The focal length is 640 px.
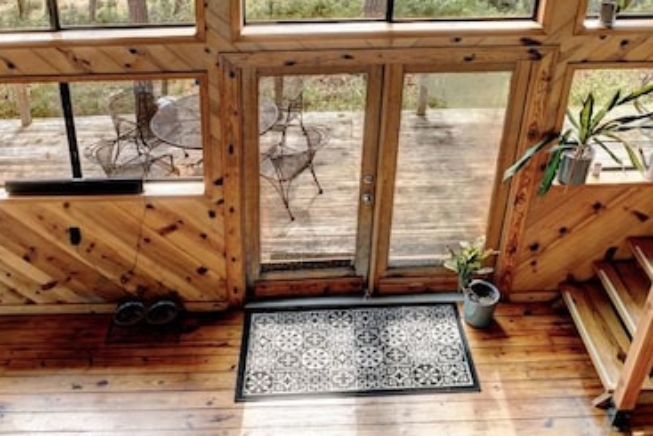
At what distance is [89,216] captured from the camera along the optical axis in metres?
4.57

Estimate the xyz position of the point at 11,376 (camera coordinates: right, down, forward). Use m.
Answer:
(-2.14, 1.07, 4.45)

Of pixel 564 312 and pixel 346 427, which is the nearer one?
pixel 346 427

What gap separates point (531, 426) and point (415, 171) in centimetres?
183

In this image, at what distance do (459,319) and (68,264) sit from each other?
9.74ft

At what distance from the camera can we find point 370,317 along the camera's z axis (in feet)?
16.4

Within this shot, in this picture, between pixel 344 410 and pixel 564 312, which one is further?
pixel 564 312

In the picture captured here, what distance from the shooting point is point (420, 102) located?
4.39m

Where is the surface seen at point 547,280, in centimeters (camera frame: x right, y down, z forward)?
(172, 48, 511)

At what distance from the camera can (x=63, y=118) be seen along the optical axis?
14.0 feet

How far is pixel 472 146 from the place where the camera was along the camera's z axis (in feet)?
15.1

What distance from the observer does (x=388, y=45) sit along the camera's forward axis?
4025mm

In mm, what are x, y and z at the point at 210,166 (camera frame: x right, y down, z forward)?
(-794, -359, 4384)

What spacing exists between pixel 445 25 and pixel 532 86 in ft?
2.37

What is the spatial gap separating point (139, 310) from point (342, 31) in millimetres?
2565

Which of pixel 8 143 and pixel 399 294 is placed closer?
pixel 8 143

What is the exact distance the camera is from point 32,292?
4899mm

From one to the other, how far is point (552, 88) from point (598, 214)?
3.65 ft

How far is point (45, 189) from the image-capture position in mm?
4447

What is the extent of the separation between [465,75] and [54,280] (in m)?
3.35

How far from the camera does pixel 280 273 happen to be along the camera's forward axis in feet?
16.6
